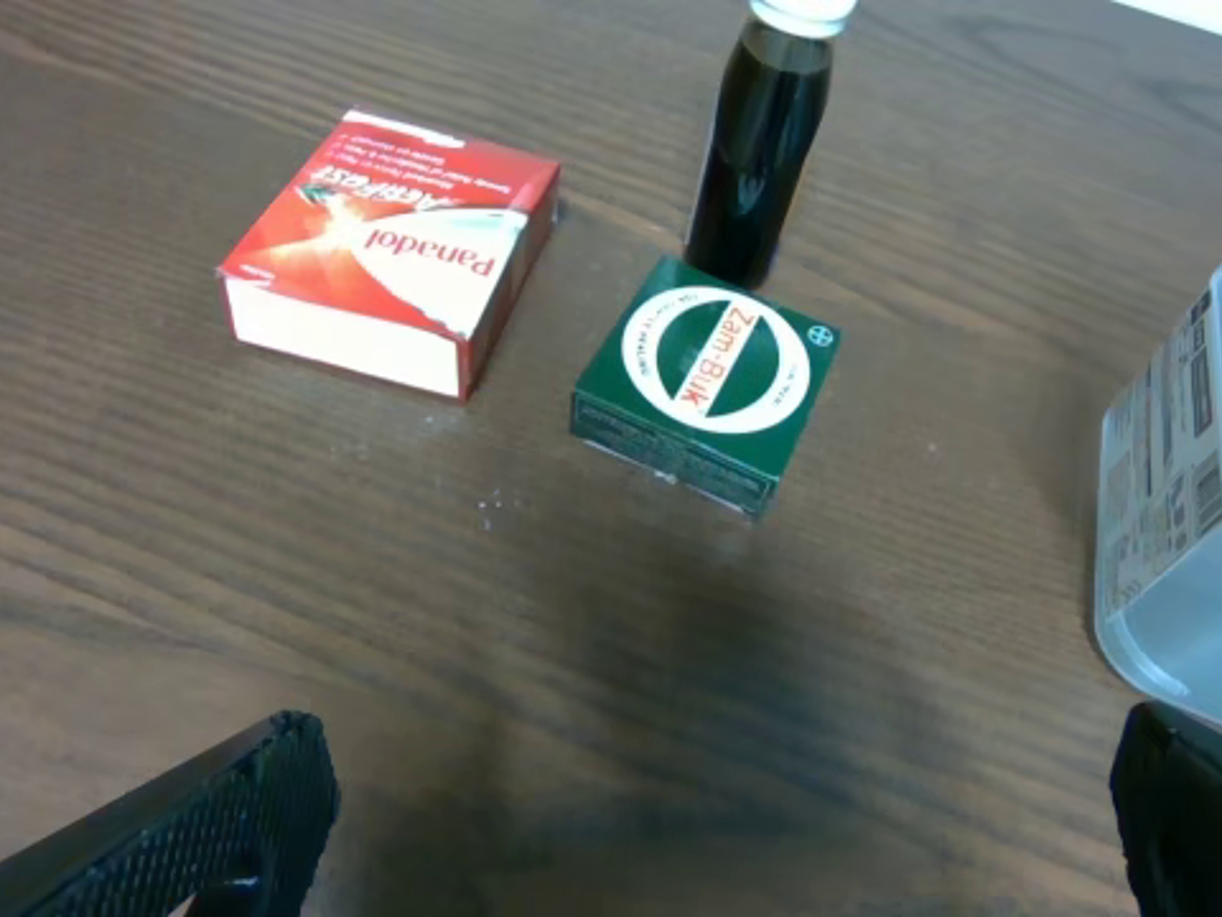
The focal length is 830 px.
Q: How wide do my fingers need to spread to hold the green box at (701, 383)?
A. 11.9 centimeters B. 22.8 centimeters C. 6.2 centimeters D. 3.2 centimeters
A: C
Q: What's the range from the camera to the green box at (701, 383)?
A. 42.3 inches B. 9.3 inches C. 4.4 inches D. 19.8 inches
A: B
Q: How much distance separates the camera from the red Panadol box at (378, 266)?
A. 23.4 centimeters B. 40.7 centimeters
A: A
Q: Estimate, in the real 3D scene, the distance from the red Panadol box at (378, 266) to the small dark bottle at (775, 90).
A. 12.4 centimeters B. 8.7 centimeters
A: A
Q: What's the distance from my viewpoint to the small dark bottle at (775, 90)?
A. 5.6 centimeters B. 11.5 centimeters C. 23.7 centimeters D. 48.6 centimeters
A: C
